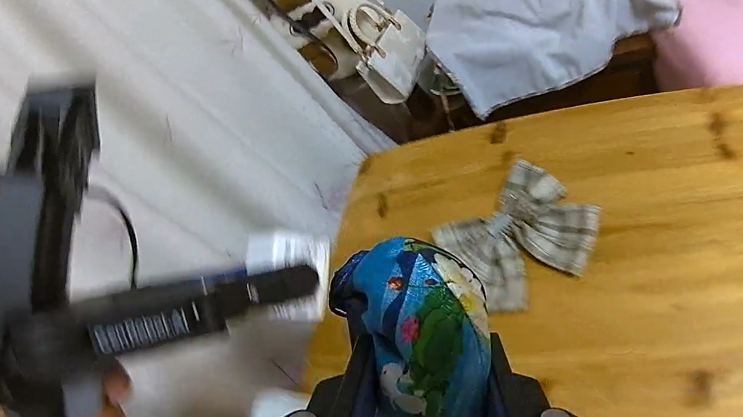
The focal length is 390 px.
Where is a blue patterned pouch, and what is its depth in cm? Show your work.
Location: (424, 316)
Edges: (376, 365), (487, 324)
Apparent size = √((487 - 376)² + (365 - 324)²) = 118 px
True size ≈ 3.3 cm
Depth = focal length · true size / apparent size = 390 · 3.3 / 118 = 10.9 cm
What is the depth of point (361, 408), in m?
0.091
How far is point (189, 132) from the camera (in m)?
0.462
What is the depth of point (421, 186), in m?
0.499
